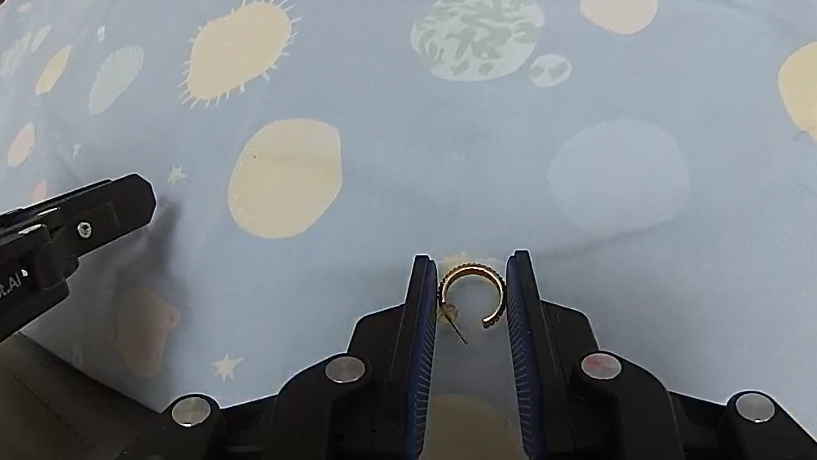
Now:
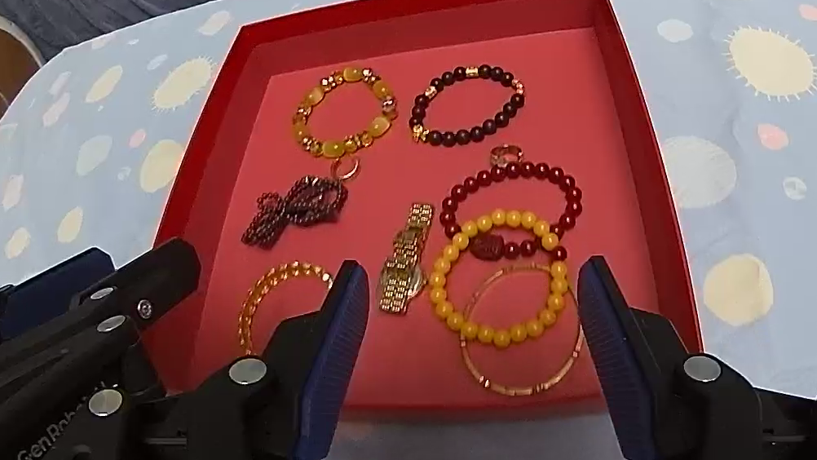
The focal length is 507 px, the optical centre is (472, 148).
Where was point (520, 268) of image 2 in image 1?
out of view
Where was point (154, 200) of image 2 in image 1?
out of view
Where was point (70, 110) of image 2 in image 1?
out of view
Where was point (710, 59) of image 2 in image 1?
out of view
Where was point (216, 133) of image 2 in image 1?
out of view
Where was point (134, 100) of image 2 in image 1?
out of view
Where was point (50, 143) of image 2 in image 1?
out of view
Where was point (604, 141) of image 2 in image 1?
out of view
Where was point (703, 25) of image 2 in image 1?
out of view
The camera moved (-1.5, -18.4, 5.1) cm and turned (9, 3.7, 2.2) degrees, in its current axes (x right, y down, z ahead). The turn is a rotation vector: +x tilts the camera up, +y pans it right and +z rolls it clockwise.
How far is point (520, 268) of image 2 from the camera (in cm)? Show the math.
In image 1: out of view, so can't triangulate
Depth by eye ~ 22.9 cm
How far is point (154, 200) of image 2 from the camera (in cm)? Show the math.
In image 1: out of view, so can't triangulate
Depth by eye ~ 30.3 cm
